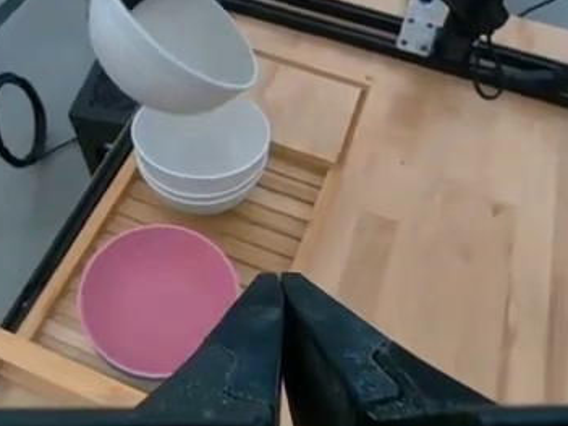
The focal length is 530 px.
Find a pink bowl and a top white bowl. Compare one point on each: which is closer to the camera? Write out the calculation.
Pink bowl: at (159, 292), depth ≈ 53.3 cm
Top white bowl: at (177, 25), depth ≈ 47.2 cm
Depths: 47.2 < 53.3
Closer to the camera: top white bowl
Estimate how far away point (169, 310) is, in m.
0.526
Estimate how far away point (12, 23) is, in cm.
199.7
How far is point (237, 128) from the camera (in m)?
0.592
